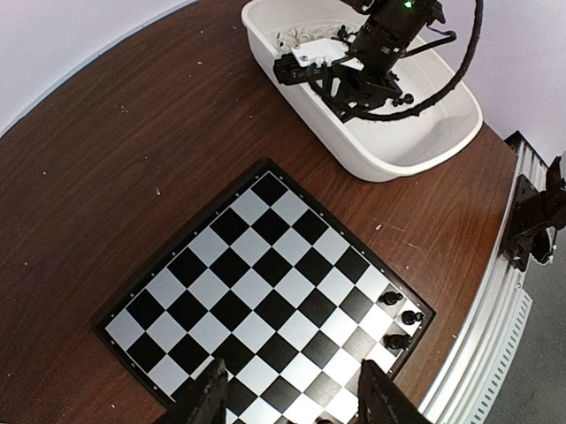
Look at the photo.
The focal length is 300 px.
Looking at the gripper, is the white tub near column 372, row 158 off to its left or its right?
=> Right
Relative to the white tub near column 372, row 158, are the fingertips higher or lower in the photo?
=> Lower
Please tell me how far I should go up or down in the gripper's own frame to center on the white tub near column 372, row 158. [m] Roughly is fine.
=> 0.02 m up
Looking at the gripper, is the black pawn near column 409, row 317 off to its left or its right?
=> Right
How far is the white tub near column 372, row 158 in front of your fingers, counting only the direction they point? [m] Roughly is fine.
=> About 0.24 m
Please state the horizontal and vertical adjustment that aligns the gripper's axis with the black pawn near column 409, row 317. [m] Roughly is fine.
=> 0.13 m to the right; 0.14 m down
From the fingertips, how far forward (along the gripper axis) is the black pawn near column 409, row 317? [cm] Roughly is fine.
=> About 18 cm
